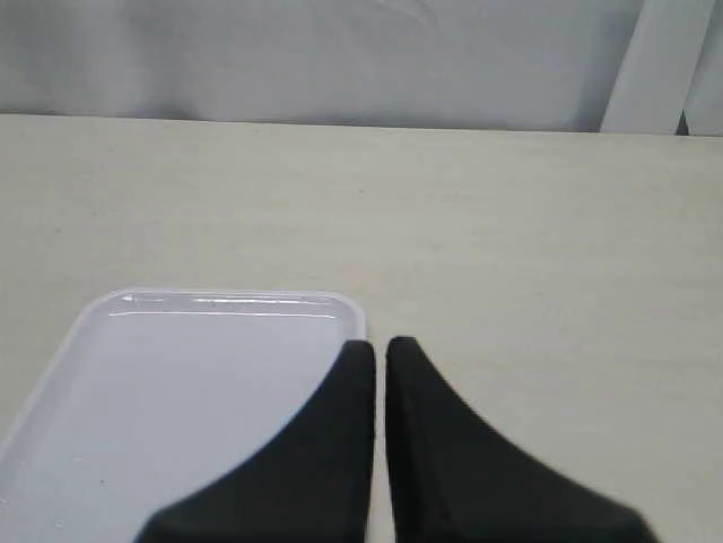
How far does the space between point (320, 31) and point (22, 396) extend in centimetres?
49.2

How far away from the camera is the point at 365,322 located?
1.330ft

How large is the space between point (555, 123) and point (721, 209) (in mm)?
210

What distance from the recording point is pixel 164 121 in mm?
717

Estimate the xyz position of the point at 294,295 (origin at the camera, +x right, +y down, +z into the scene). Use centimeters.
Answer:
(-4.9, 3.5, 41.7)

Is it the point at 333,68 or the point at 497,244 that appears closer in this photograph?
the point at 497,244

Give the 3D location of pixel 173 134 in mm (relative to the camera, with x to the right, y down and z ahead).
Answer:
(-228, -141, 683)

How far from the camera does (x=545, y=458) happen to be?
1.050 ft

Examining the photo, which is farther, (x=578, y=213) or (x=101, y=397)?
(x=578, y=213)

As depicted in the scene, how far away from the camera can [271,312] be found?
41.6 cm

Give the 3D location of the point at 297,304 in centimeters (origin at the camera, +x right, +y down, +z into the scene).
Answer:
(-4.7, 4.1, 41.5)

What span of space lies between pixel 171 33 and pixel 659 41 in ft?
1.77

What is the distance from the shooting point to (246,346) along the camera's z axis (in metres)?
0.39

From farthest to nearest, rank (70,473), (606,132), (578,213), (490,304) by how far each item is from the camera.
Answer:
1. (606,132)
2. (578,213)
3. (490,304)
4. (70,473)

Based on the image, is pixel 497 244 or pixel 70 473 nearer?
pixel 70 473

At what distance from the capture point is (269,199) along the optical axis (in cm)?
55.2

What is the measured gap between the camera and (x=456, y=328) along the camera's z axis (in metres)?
0.40

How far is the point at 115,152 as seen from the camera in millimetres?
636

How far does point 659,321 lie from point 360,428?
1.326ft

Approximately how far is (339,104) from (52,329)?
44.0 cm

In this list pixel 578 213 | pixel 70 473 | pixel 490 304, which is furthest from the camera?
pixel 578 213

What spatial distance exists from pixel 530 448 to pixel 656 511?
0.225 feet

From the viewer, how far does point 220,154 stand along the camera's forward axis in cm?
63.6
